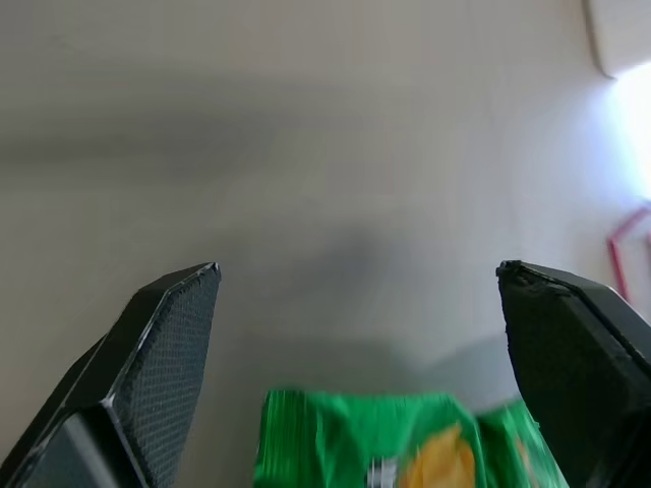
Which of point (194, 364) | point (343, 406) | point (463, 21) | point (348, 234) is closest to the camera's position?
point (194, 364)

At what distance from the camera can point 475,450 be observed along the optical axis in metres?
0.14

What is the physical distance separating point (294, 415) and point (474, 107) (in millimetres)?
210

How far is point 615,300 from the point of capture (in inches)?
2.73

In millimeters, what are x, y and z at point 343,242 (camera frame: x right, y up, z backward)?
(9, 0, -165)

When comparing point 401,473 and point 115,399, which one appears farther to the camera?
point 401,473

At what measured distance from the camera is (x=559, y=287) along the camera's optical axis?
0.08 meters

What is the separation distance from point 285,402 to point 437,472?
0.06 meters

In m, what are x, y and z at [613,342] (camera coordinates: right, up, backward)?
(0.046, -0.016, -0.063)

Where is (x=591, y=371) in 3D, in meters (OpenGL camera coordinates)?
(0.044, -0.021, -0.064)

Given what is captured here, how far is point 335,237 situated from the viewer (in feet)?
0.53

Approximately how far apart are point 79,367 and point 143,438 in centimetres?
1.5

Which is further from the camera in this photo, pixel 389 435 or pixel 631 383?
pixel 389 435

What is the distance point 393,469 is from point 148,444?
0.277 feet

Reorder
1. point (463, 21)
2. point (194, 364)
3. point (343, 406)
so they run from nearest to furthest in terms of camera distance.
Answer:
point (194, 364) < point (343, 406) < point (463, 21)

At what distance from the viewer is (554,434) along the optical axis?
0.07 metres

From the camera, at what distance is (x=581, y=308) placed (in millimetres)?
69

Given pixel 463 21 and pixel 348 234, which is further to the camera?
pixel 463 21

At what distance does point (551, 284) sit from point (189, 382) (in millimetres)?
75

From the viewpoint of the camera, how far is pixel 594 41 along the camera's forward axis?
37.4 cm

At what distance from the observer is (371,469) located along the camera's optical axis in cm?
11.6

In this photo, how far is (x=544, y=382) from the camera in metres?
0.08

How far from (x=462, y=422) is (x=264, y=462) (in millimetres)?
72
